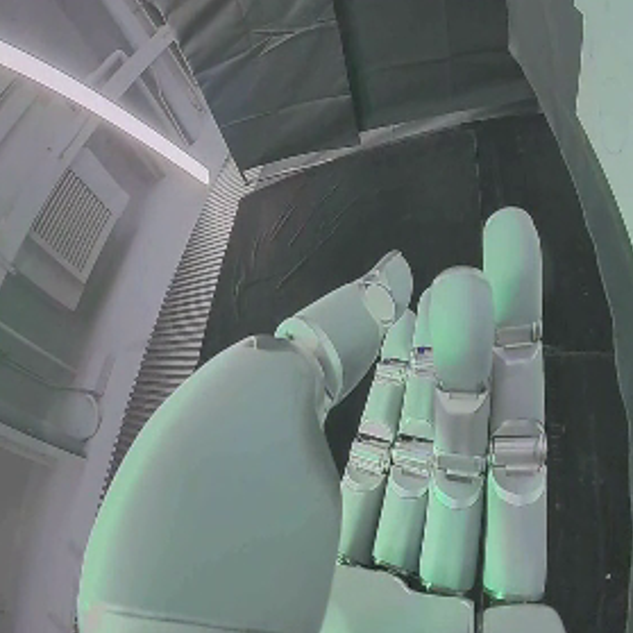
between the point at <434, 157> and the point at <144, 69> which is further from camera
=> the point at <144, 69>
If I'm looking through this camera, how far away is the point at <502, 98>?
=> approx. 38.4 in
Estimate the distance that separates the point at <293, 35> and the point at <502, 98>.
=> approx. 30.3 in
